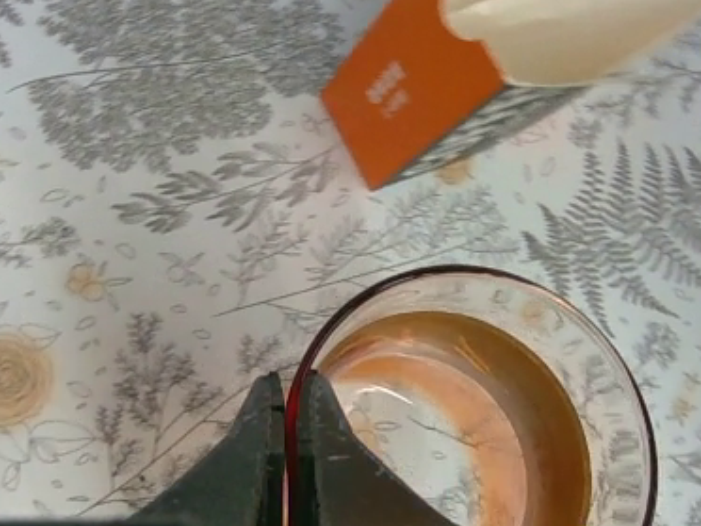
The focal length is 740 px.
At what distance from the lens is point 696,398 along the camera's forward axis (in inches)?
15.52

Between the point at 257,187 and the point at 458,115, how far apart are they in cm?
11.1

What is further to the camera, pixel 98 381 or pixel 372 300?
pixel 98 381

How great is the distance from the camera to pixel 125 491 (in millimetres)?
296

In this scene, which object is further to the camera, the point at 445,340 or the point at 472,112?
the point at 472,112

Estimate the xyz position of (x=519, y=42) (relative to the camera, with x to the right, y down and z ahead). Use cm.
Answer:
(5.4, -7.1, 24.6)

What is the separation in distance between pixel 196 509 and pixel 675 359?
1.203 ft

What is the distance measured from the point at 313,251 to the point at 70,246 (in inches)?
4.28

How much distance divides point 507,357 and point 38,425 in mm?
205

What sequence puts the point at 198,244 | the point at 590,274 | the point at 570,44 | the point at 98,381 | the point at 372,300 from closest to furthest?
the point at 372,300 < the point at 570,44 < the point at 98,381 < the point at 198,244 < the point at 590,274

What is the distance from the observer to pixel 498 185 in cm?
38.6

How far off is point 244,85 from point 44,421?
0.178m

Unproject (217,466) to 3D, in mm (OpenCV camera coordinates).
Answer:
(-18, 27, 96)

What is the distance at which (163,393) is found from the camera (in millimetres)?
310

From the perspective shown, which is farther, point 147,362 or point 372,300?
point 147,362

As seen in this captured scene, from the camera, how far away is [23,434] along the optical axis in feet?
0.946

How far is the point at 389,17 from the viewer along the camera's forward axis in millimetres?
286

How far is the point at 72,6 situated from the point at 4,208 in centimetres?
10.1

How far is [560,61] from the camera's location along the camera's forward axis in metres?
0.251

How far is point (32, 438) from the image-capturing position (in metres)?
0.289

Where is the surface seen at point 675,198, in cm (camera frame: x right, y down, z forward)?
(17.9, -3.5, 42.0)

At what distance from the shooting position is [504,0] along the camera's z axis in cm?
24.7

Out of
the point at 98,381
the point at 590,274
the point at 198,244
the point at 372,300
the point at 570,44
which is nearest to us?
the point at 372,300
